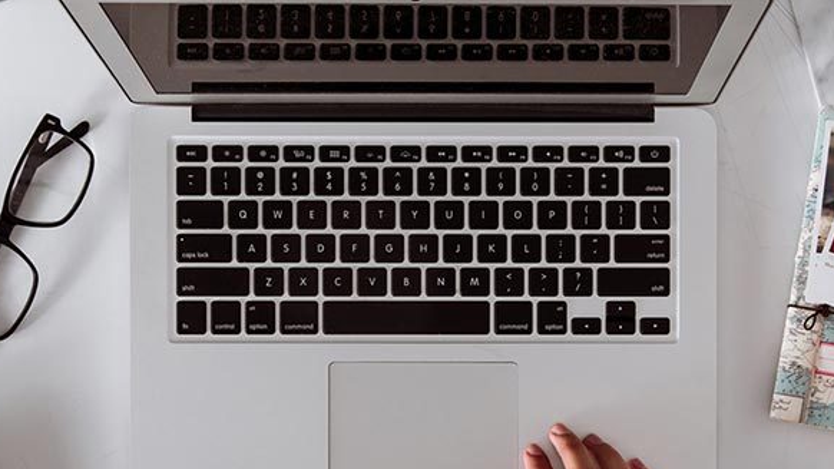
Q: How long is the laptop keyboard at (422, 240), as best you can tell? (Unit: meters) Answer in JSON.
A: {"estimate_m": 0.271}
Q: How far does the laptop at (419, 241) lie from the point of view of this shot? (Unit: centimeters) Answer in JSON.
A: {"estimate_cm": 71.7}
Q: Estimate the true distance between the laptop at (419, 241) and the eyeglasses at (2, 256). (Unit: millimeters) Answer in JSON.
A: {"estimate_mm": 243}
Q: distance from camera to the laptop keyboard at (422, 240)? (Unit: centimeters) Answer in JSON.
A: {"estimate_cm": 71.7}
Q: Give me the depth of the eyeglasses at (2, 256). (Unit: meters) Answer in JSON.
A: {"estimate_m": 0.757}
